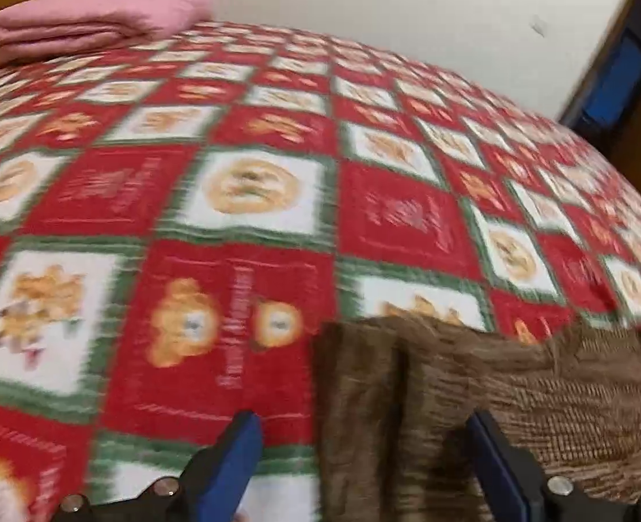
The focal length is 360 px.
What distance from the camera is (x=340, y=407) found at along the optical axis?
0.373ft

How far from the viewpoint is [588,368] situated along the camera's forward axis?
0.166 meters

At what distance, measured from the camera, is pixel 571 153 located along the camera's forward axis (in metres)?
0.680

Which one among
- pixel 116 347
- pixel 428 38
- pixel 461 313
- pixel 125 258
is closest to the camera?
pixel 116 347

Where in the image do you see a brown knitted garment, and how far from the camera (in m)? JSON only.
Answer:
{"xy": [573, 422], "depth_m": 0.134}

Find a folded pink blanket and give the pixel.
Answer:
[102,18]

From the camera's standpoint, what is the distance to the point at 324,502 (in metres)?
0.094

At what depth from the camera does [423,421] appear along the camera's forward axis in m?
0.107

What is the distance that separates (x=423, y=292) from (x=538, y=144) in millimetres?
581

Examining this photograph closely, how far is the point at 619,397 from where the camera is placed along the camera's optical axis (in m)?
0.154

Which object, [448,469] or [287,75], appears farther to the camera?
[287,75]

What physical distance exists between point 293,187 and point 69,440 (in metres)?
0.176

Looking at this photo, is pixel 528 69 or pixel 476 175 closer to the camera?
pixel 476 175

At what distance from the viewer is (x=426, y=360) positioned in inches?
4.82

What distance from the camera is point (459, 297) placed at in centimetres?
18.4

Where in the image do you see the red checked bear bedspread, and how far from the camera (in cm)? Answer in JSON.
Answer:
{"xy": [141, 191], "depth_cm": 18.8}

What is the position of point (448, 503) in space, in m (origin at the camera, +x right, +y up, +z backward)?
(0.040, -0.077, -0.088)

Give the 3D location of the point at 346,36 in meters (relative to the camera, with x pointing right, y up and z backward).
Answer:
(0.093, 1.140, -1.512)

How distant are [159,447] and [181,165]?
0.171 metres

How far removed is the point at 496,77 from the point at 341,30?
902 millimetres
